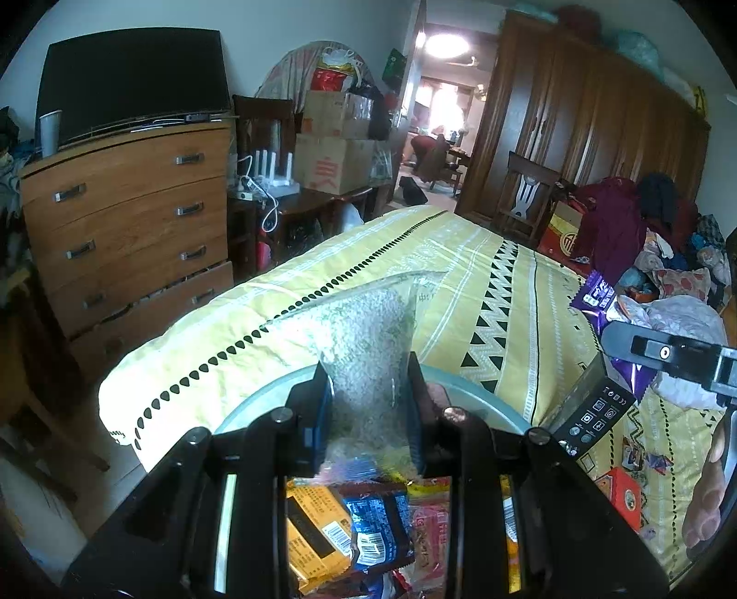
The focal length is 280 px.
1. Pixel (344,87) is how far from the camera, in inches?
53.6 inches.
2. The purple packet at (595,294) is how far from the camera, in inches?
4.5 inches.
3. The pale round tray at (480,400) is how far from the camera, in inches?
11.0 inches.
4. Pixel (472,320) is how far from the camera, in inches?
23.4 inches.
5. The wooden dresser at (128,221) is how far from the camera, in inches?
24.4 inches.
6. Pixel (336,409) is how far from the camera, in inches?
3.7 inches.
